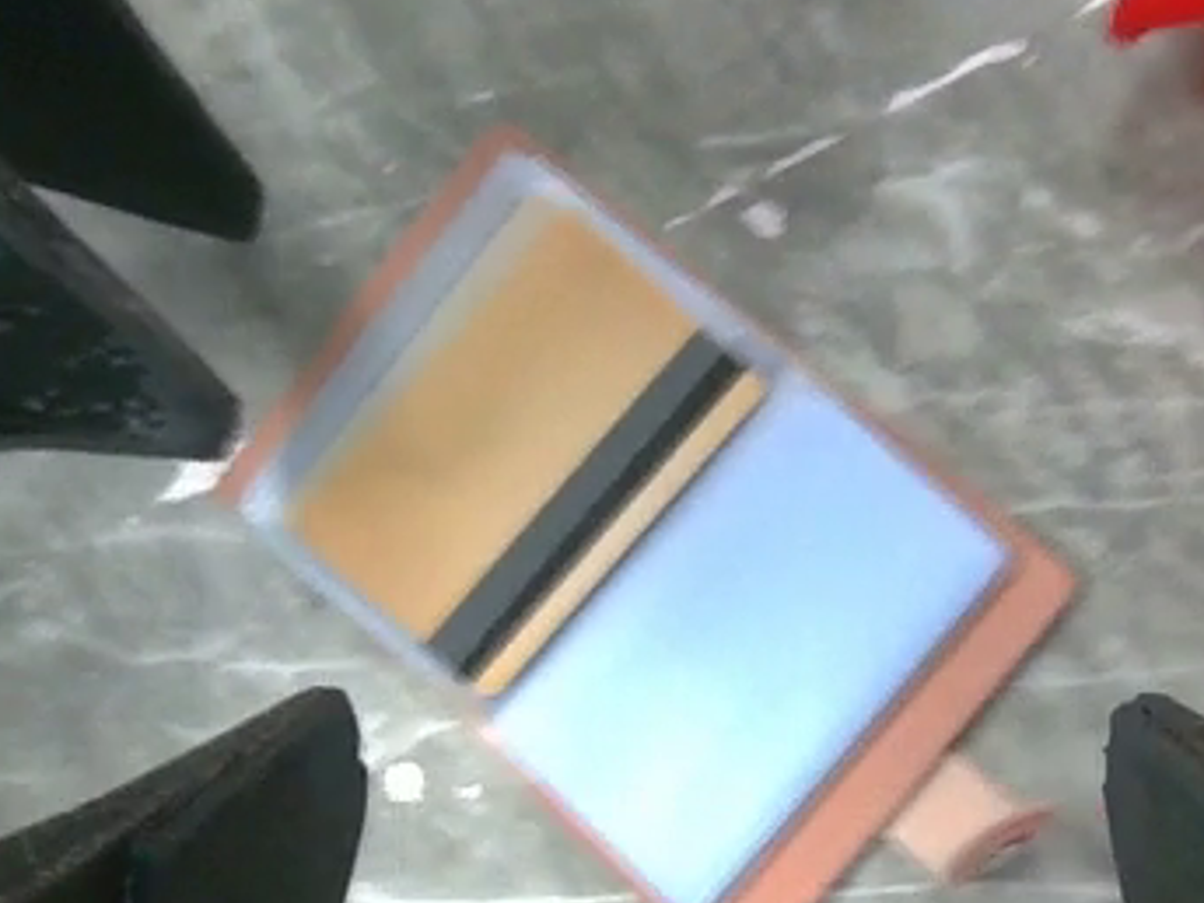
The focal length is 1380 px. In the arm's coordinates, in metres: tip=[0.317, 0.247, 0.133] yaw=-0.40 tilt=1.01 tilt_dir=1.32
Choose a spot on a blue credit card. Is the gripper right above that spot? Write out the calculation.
Blue credit card: at (785, 596)
Spot straight below the gripper: (905, 704)
Offset right in the image ≈ -0.023 m
Offset up in the image ≈ 0.021 m
Image right, in the arm's axes = (cos(yaw), sin(yaw)) = (cos(-0.40), sin(-0.40)) = (0.921, -0.389)
Image up, in the arm's axes = (-sin(yaw), cos(yaw)) = (0.389, 0.921)
Move = offset right × image right + offset up × image up = -0.023 × (0.921, -0.389) + 0.021 × (0.389, 0.921) = (-0.013, 0.028) m
New position = tip + move = (0.317, 0.247) + (-0.013, 0.028) = (0.304, 0.275) m
Length of the move = √((-0.013)² + 0.028²) = 0.031 m
Lined up (within 0.02 m)? 0.031 ≥ 0.02, so no
